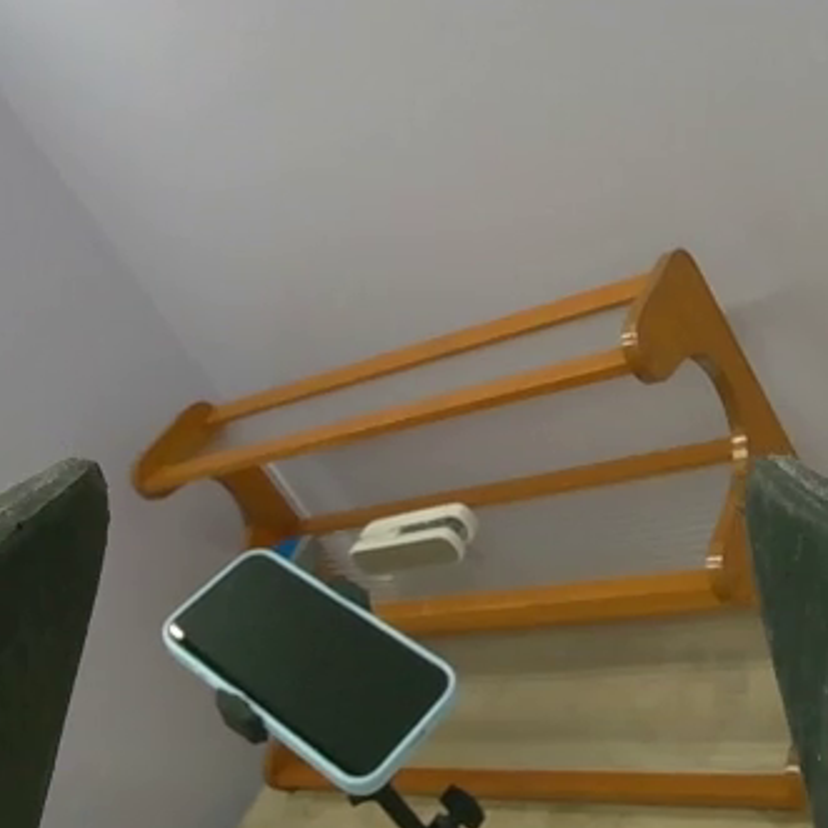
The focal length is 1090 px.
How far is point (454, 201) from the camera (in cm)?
78.5
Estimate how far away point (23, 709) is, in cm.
11.9
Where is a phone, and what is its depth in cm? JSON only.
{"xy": [346, 686], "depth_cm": 52.0}
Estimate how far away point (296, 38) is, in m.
0.763
